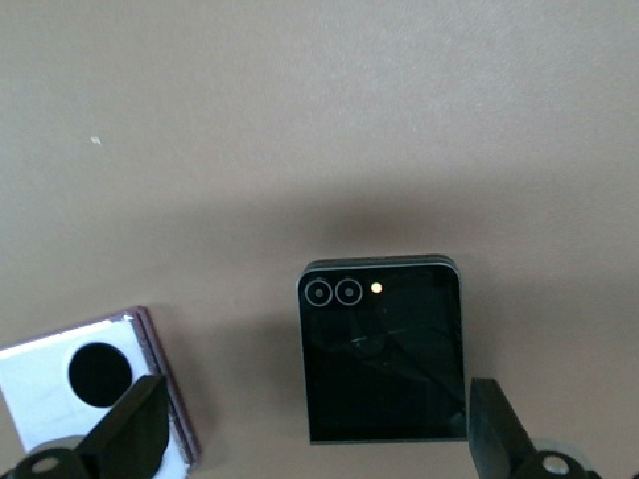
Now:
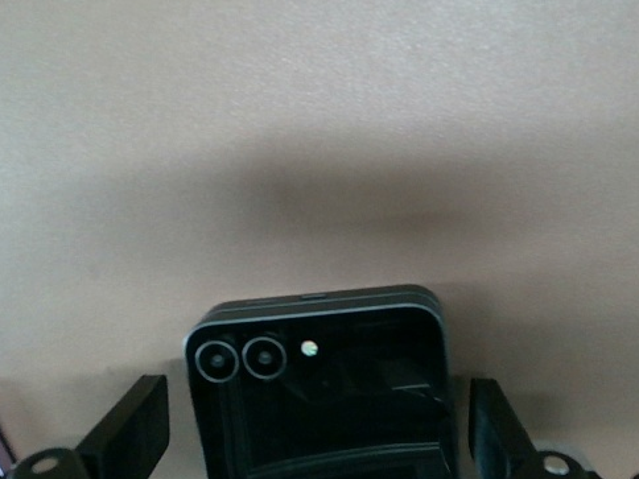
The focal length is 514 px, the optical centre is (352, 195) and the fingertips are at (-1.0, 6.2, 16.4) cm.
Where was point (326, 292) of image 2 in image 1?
[386, 256]
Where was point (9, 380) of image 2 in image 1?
[168, 305]
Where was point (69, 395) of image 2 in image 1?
[207, 317]
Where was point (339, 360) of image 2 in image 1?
[395, 295]
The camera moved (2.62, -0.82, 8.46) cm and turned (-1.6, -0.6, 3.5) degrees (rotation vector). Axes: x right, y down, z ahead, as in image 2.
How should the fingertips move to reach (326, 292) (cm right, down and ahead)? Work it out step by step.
In image 1: (386, 256)
Lens distortion: small
With the camera's turn undone = (386, 256) rotated by (1.6, 0.6, -3.5) degrees = (395, 239)
Shift in x = 395 - 326 = 69 px
Pixels from centre = 395 - 352 = 43 px
Depth = (focal length * move right - pixels from centre * move ahead) / shift = (514 * 2.62 - 43 * 8.46) / 69 = (1346.68 - 363.78) / 69 = 982.9 / 69 = 14.2 cm
Right of the camera = (x - centre x) * depth / focal length = (326 - 352) * 14.2 / 514 = -0.7 cm
Down from the camera = (y - centre y) * depth / focal length = (292 - 195) * 14.2 / 514 = 2.7 cm
Offset = (right, down, depth) - fingertips = (-0.7, 2.7, 14.2) - (-1.0, 6.2, 16.4) = (0.3, -3.5, -2.2) cm
Between the fingers? no
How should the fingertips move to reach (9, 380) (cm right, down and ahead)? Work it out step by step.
In image 1: (168, 305)
Lens distortion: small
With the camera's turn undone = (168, 305) rotated by (1.6, 0.6, -3.5) degrees = (182, 300)
Shift in x = 182 - 9 = 173 px
Pixels from centre = 182 - 352 = -170 px
Depth = (focal length * move right - pixels from centre * move ahead) / shift = (514 * 2.62 - (-170) * 8.46) / 173 = (1346.68 - (-1438.2)) / 173 = 2784.88 / 173 = 16.1 cm
Right of the camera ≈ -10.9 cm
Down from the camera ≈ 5.9 cm
Offset = (right, down, depth) - fingertips = (-10.9, 5.9, 16.1) - (-1.0, 6.2, 16.4) = (-9.9, -0.3, -0.3) cm
Between the fingers? no
